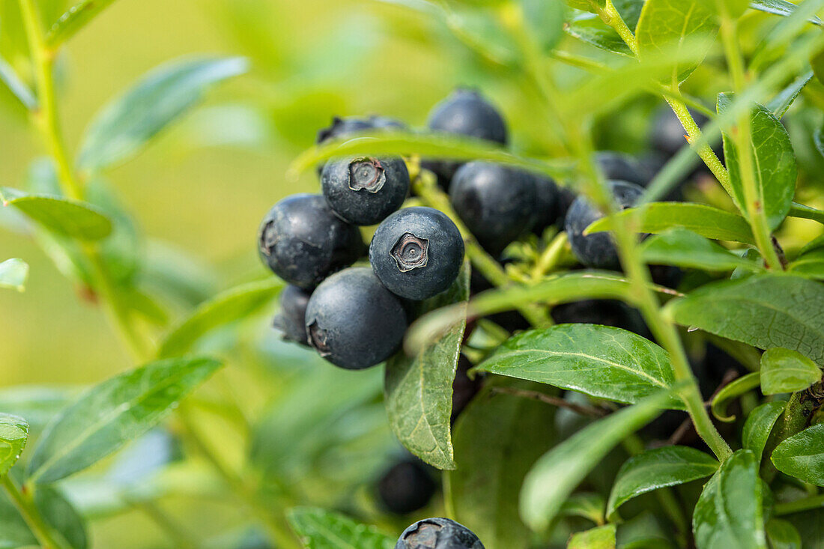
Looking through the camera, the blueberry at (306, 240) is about 0.15 m away.
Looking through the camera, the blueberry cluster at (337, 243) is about 0.16 m away.
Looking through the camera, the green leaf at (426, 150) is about 0.12 m away.
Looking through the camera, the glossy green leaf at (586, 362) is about 0.14 m away.
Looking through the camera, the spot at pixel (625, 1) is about 0.15 m away.
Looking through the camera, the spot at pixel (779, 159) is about 0.13 m away.
